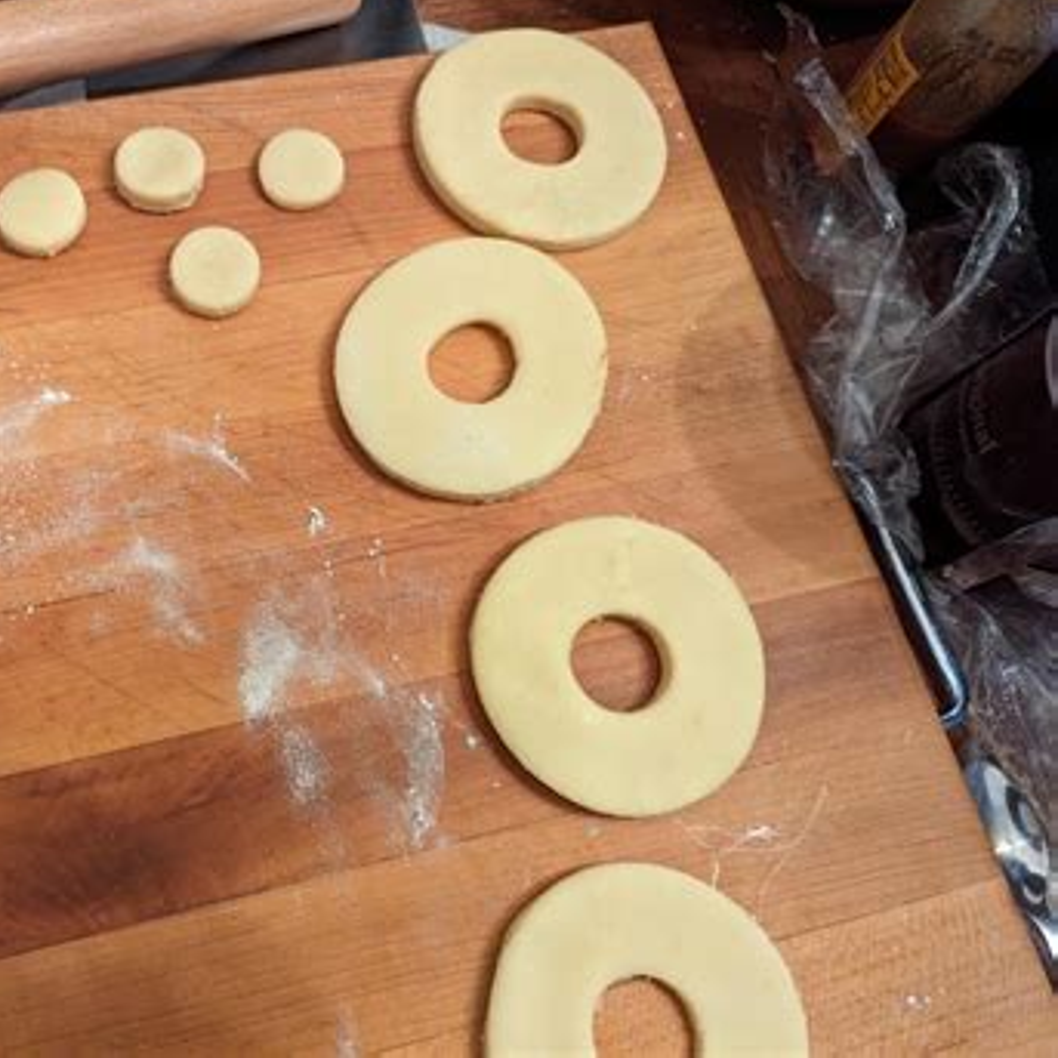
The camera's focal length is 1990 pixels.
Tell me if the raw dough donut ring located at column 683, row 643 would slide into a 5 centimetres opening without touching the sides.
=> no
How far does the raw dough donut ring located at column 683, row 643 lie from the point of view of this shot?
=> 56.1 centimetres
